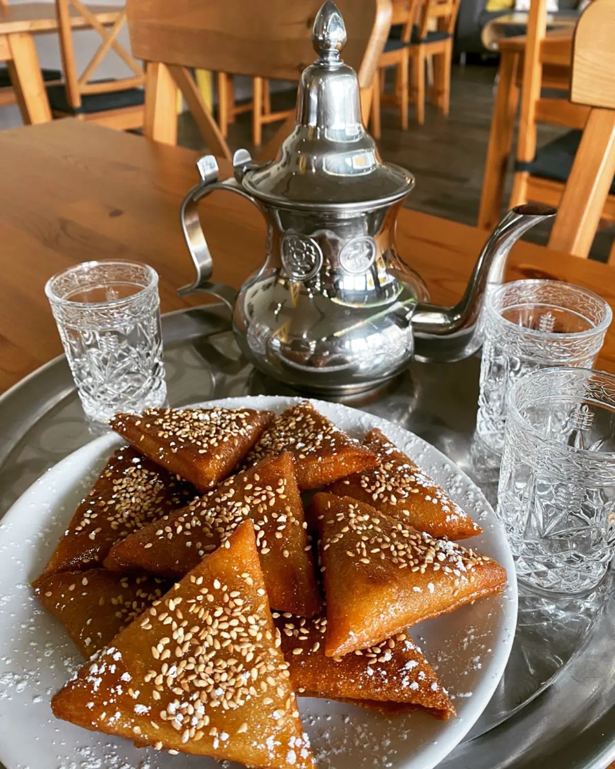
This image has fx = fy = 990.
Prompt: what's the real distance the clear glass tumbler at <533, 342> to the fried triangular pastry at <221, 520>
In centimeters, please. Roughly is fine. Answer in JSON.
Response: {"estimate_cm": 18}

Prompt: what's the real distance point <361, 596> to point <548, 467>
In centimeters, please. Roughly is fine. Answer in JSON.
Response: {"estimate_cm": 10}

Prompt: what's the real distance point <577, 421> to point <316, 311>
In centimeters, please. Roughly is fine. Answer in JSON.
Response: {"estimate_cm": 14}

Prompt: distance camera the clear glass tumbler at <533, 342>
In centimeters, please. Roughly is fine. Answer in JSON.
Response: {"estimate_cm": 49}

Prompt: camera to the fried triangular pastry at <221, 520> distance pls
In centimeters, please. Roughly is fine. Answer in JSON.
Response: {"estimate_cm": 44}

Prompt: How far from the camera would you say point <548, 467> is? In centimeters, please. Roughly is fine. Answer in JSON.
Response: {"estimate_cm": 44}

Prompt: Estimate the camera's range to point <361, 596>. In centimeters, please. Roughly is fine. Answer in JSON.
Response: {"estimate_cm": 41}

